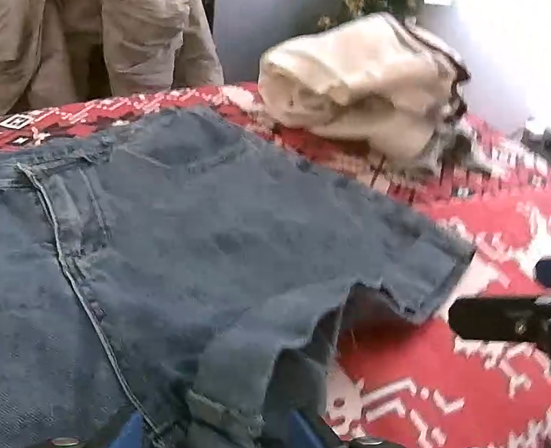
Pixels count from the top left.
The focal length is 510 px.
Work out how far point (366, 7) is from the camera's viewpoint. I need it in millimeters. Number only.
1526
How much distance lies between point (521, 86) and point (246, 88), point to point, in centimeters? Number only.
99.6
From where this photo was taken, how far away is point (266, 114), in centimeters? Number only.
54.7
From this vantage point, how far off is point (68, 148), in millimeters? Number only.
426
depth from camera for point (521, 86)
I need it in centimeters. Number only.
126.9
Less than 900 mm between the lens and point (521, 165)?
Yes
